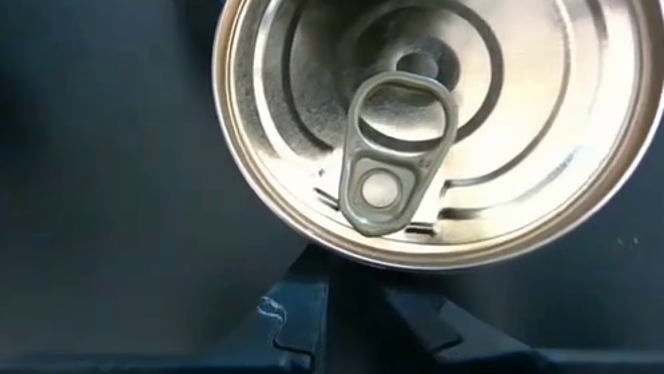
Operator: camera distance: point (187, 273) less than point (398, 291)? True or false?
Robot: False.
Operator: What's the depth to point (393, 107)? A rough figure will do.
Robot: 94 millimetres.
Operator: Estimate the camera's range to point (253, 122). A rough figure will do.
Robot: 96 millimetres.
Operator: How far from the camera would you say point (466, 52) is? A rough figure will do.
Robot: 96 millimetres.
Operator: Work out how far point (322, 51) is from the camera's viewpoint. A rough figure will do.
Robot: 99 millimetres.
